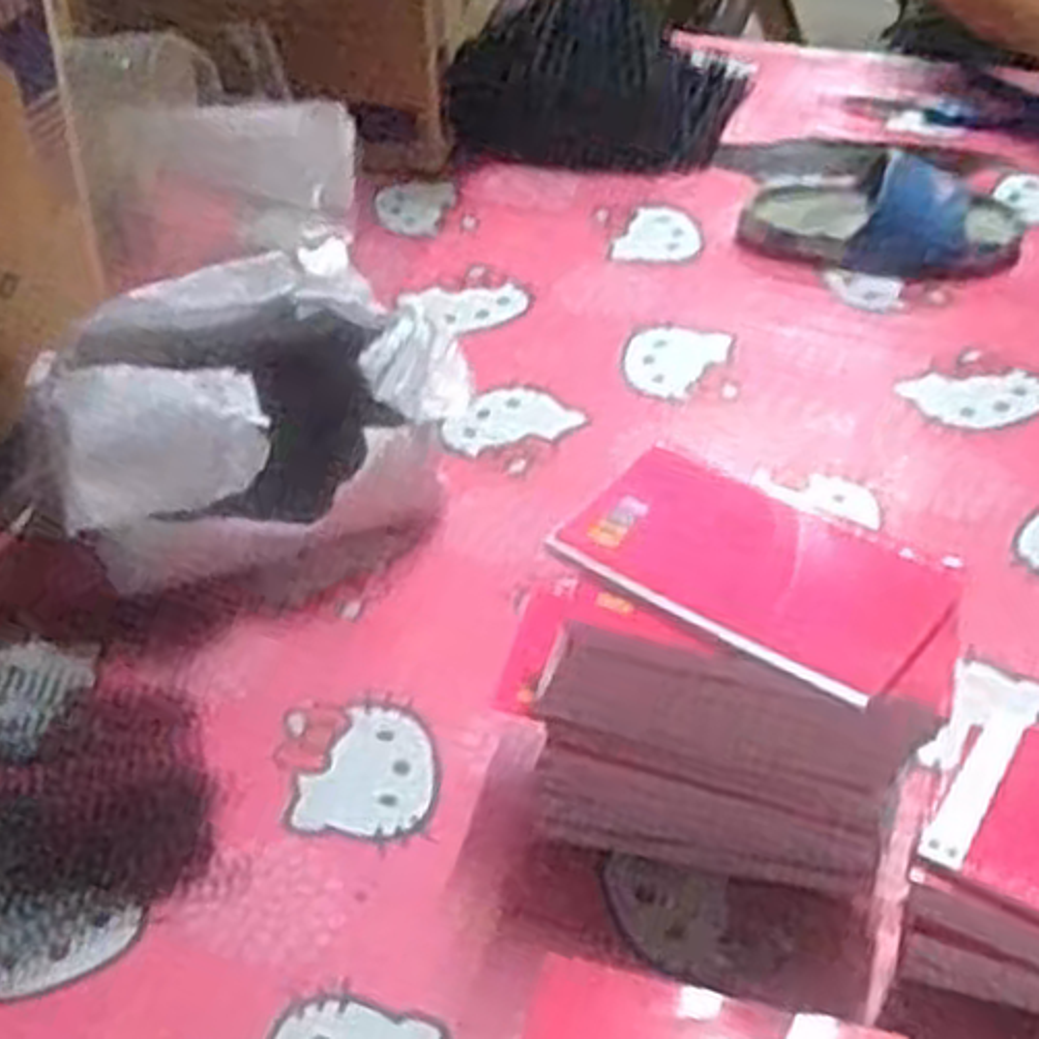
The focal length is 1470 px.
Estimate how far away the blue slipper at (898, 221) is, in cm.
97.1
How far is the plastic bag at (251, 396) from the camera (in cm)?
75.8
